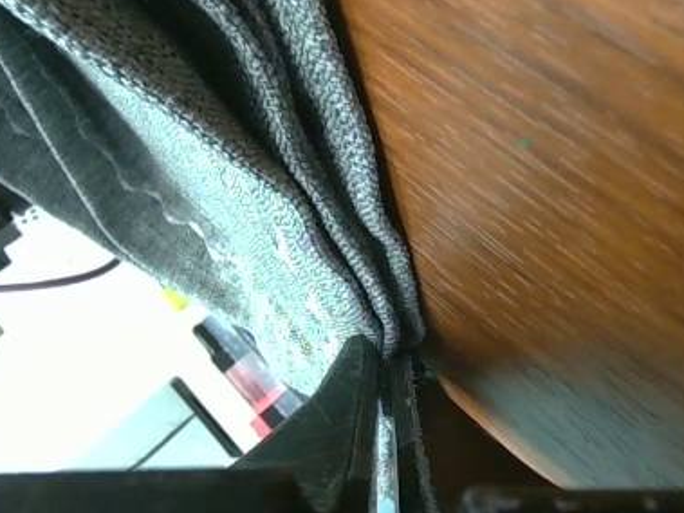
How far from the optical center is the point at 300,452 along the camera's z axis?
8.6cm

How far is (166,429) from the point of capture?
2755mm

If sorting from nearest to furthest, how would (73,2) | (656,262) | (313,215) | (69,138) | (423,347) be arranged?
(656,262) → (73,2) → (313,215) → (423,347) → (69,138)

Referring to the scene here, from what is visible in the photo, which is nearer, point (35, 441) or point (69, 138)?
point (69, 138)

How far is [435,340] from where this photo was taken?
0.431 feet

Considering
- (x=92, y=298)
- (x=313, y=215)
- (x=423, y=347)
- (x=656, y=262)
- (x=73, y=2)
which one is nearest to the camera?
(x=656, y=262)

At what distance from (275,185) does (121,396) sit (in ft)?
9.06

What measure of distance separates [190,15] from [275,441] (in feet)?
0.18

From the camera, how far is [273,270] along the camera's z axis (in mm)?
142

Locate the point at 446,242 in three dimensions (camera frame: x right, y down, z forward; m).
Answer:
(0.014, -0.002, 0.094)

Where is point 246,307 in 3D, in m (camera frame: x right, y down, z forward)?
(-0.025, 0.014, 0.191)

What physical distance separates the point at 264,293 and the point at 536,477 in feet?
0.32

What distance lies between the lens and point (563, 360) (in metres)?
0.09

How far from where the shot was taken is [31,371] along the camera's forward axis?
8.035 ft

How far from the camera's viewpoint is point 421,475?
78mm

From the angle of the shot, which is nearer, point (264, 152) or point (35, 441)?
point (264, 152)

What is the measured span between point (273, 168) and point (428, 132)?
0.106ft

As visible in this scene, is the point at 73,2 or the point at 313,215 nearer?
the point at 73,2

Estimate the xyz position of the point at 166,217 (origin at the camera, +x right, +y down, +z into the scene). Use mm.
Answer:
(-45, -10, 188)

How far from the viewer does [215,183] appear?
13.3cm

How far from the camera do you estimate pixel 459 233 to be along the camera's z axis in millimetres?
89
